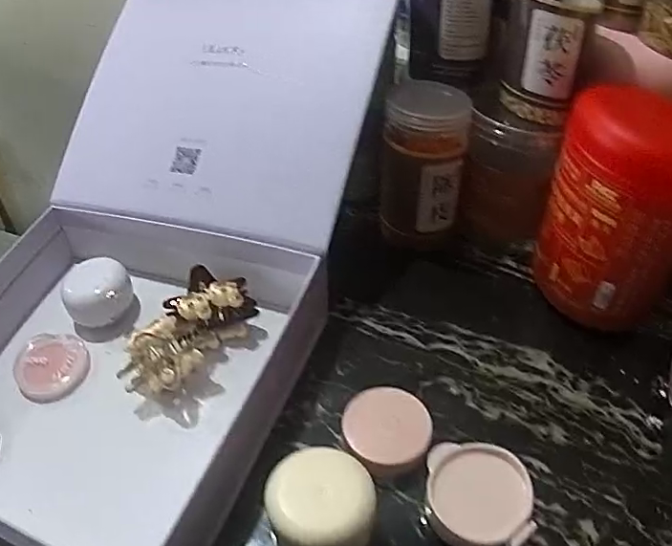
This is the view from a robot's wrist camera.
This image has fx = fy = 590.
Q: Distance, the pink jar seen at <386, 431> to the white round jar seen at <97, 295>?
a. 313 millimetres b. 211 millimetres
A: b
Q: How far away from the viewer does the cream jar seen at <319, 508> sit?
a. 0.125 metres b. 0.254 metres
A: b
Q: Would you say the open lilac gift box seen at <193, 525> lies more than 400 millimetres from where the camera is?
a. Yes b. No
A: b
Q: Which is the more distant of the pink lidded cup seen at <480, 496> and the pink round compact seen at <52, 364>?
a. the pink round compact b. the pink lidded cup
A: a
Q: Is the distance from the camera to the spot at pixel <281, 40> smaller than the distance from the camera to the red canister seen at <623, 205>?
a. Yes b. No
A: b
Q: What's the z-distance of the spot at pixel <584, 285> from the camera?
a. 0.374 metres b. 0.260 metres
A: a
